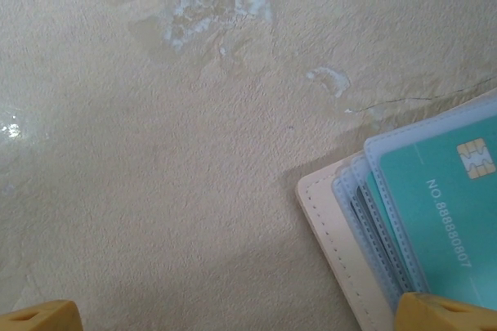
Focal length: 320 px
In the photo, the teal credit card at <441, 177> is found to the right of the gripper.
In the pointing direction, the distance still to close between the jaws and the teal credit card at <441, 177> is 0.018 m.
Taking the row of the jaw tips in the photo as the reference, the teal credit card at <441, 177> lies above it.
